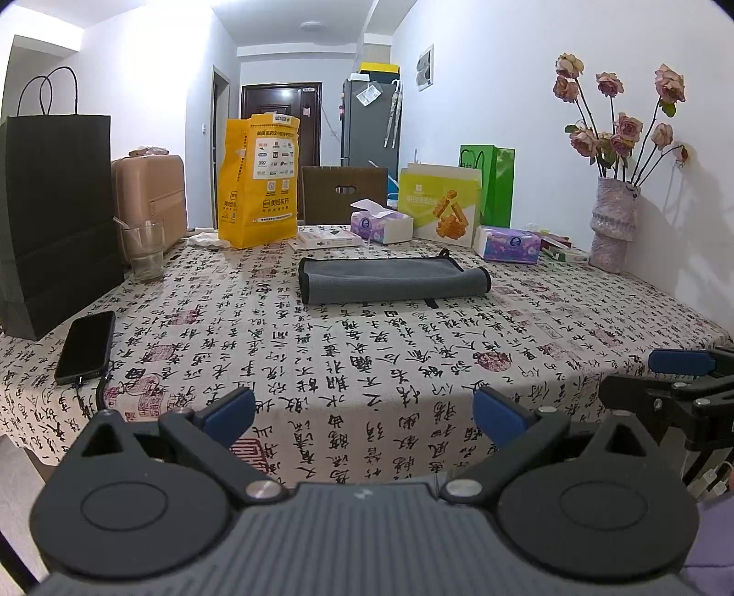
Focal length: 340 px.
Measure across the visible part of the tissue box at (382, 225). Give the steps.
Physical size ≈ 16.4 cm
Edge pixels: (352, 213), (412, 238)
Size in pixels = √((412 - 352)² + (238 - 213)²) = 65 px
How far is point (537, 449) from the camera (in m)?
0.070
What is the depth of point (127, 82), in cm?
202.0
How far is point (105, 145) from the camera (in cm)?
42.2
